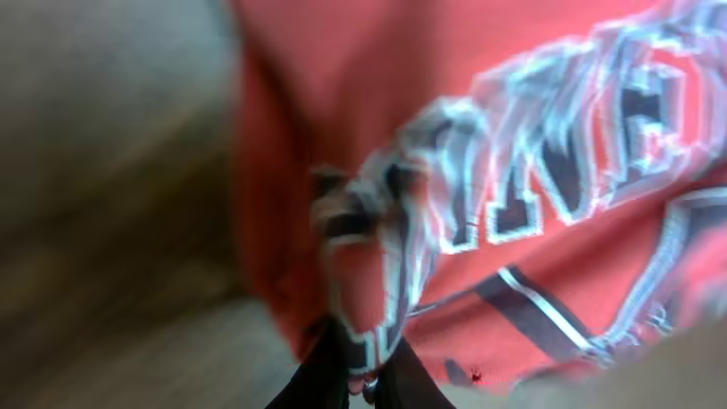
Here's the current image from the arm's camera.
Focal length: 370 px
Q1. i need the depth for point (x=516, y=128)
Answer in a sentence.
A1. Point (x=516, y=128) is at a depth of 11.6 cm.

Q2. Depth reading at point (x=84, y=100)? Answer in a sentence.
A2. The range from the camera to point (x=84, y=100) is 8.4 cm.

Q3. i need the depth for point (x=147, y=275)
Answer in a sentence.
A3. Measured from the camera, point (x=147, y=275) is 9.6 cm away.

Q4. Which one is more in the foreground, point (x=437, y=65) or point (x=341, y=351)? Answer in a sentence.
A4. Checking point (x=437, y=65) against point (x=341, y=351), the one with less depth is point (x=341, y=351).

